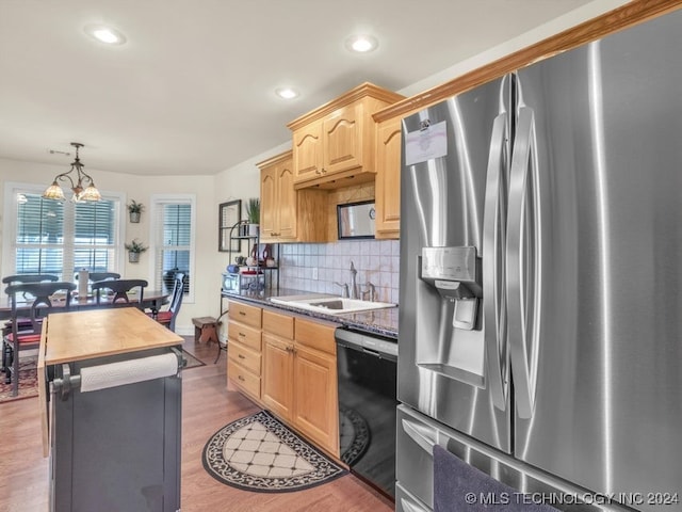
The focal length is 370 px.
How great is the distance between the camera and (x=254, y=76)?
255 cm

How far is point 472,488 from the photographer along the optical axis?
107 centimetres

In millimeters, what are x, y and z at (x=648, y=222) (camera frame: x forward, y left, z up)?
(799, -665, 73)

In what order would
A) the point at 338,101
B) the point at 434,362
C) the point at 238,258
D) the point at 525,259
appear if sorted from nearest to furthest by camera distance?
1. the point at 525,259
2. the point at 434,362
3. the point at 338,101
4. the point at 238,258

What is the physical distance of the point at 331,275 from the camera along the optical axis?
337cm

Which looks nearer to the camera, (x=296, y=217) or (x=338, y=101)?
(x=338, y=101)

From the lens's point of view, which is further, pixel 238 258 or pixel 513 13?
pixel 238 258

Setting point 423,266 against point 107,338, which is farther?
point 107,338

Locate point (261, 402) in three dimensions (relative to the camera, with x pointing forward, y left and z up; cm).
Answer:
(293, 63, -116)

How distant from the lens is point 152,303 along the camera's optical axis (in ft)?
14.3

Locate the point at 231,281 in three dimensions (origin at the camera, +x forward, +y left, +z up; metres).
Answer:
(4.08, 1.21, -0.28)

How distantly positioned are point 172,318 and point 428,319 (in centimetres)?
401

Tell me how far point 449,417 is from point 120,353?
1.34 meters

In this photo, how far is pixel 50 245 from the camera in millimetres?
5199

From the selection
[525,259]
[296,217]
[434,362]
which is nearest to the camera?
[525,259]

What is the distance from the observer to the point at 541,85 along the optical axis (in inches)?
38.0

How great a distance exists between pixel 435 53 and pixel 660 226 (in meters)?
1.89

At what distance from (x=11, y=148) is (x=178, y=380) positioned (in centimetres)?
446

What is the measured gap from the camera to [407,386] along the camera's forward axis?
4.45 feet

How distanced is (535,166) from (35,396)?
14.2ft

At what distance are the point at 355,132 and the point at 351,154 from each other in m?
0.14

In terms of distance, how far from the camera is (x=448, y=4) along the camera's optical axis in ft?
5.93

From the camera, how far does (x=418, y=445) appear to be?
131cm
